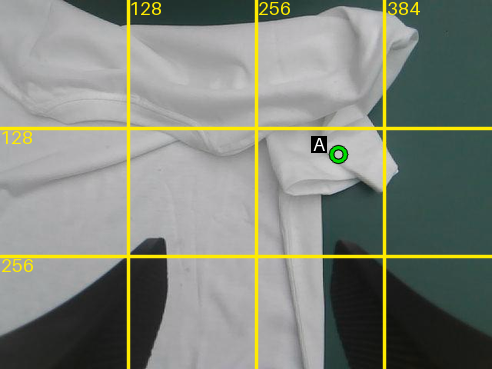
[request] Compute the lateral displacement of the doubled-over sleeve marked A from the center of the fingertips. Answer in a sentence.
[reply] The lateral shift required before the jaws line up with the doubled-over sleeve marked A is 7.7 centimeters to the right.
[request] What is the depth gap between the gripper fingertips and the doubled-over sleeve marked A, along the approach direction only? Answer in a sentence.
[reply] Looking down the gripper's axis, the fingertips are behind the doubled-over sleeve marked A by 20.0 centimeters.
